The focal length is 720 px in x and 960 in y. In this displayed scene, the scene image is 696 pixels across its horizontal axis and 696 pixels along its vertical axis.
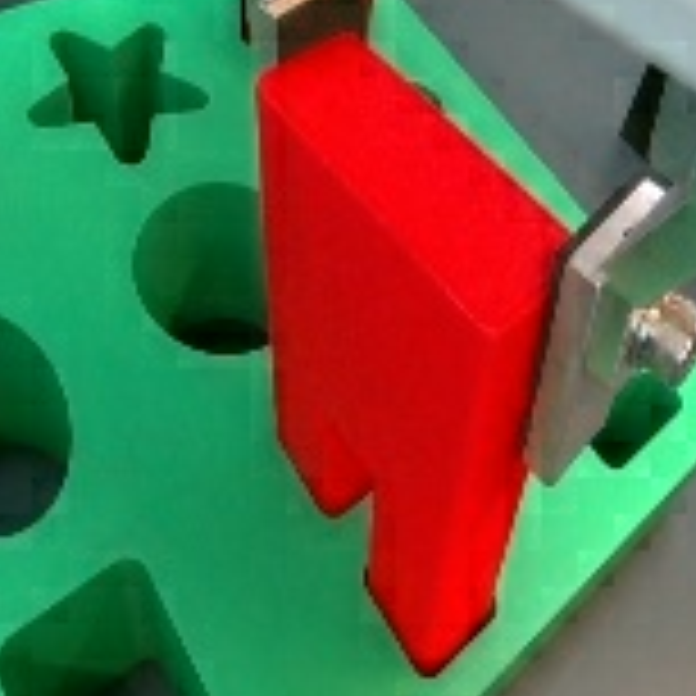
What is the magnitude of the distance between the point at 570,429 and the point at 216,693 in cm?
9.4

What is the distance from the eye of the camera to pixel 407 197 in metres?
0.123

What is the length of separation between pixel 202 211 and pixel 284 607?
0.358ft

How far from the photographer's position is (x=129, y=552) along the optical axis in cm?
17.0

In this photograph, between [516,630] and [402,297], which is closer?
[402,297]

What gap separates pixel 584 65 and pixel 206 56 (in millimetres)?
225

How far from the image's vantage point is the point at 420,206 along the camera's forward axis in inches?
4.77

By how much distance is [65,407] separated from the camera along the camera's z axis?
0.634 ft

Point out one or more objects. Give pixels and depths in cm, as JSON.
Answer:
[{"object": "red block", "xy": [407, 352], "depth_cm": 12.6}]

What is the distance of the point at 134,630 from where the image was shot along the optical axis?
19.0 cm

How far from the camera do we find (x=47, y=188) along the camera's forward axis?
0.222 metres

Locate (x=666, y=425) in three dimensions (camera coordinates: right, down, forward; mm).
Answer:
(105, 19, 228)

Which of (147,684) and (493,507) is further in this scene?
(147,684)

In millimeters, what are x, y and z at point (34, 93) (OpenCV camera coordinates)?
(-103, -62, 245)

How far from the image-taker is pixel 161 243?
23.2 centimetres

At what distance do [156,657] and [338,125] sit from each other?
128 mm

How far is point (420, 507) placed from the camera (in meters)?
0.140

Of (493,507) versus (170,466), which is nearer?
(493,507)
